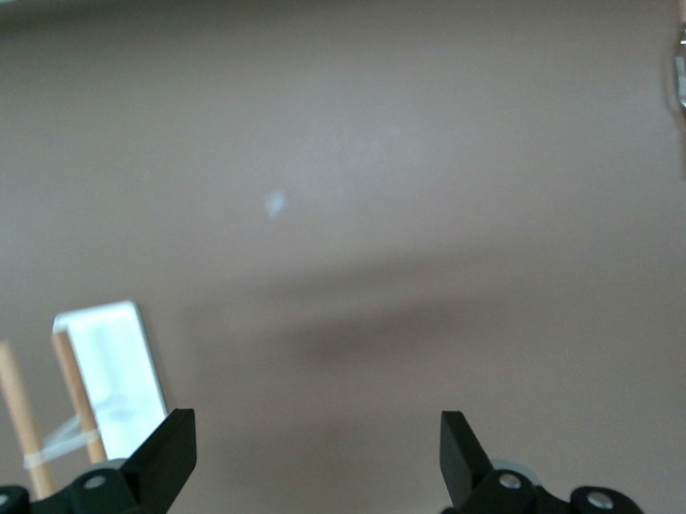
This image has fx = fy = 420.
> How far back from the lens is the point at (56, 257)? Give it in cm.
51.7 cm
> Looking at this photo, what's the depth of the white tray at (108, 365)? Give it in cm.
53.3 cm
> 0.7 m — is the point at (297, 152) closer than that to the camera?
yes
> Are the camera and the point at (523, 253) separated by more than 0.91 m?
no
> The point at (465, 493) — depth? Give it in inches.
4.6 in
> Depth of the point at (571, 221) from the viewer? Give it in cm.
50.7 cm
